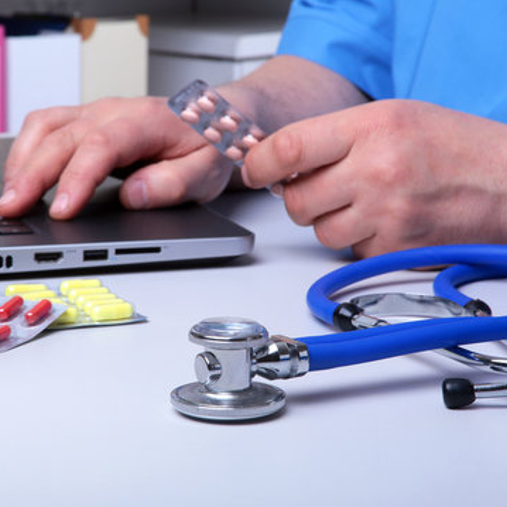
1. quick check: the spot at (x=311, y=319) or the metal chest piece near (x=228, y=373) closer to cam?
metal chest piece near (x=228, y=373)
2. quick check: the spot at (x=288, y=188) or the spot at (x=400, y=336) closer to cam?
spot at (x=400, y=336)
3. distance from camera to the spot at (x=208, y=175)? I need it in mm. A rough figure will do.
1106
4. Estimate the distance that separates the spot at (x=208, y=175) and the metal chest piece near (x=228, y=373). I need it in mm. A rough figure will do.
358
